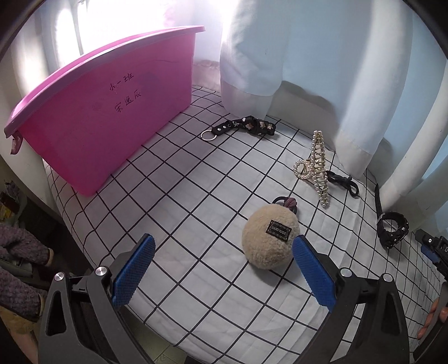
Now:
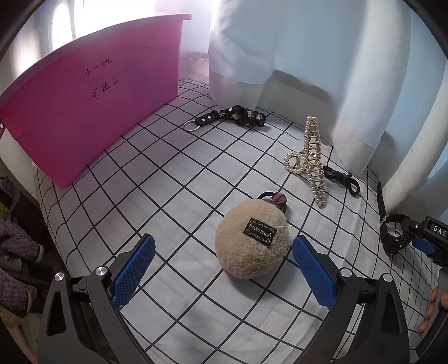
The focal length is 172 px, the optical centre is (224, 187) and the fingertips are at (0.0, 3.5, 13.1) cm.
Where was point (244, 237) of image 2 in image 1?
[267, 235]
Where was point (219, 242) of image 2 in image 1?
[247, 240]
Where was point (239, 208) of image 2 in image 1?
[260, 212]
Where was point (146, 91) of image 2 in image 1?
[164, 102]
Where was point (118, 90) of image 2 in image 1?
[139, 103]
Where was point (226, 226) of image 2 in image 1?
[252, 227]
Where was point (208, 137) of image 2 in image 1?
[225, 147]
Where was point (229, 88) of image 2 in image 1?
[242, 99]
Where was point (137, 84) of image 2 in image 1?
[156, 96]
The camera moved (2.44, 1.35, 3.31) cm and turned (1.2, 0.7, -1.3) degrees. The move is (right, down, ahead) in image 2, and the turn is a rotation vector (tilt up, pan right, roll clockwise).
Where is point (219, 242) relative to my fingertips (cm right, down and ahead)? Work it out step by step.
In image 1: (247, 240)
Lens distortion: small
Corrected for the turn = (247, 240) rotated by (-1.2, -0.7, 1.3) degrees = (244, 244)
Disparity in x = 244 - 219 = 25 px
Pixels from centre = 244 - 224 = 20 px
Depth = (focal length · move right - pixels from centre · move ahead) / disparity = (172 · 2.44 - 20 · 3.31) / 25 = (419.68 - 66.2) / 25 = 353.48 / 25 = 14.1 cm
Right of the camera ≈ -0.4 cm
Down from the camera ≈ 4.7 cm
From the fingertips = (right, down, depth) - fingertips = (-0.4, 4.7, 14.1) - (0.0, 3.5, 13.1) = (-0.4, 1.2, 1.0) cm
Between the fingers? maybe
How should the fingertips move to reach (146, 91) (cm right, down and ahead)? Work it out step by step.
In image 1: (164, 102)
Lens distortion: too large to triangulate
Depth by eye ≈ 23.3 cm
Right of the camera ≈ -13.1 cm
Down from the camera ≈ -16.2 cm
From the fingertips = (right, down, depth) - fingertips = (-13.1, -16.2, 23.3) - (0.0, 3.5, 13.1) = (-13.1, -19.7, 10.2) cm
Between the fingers? no
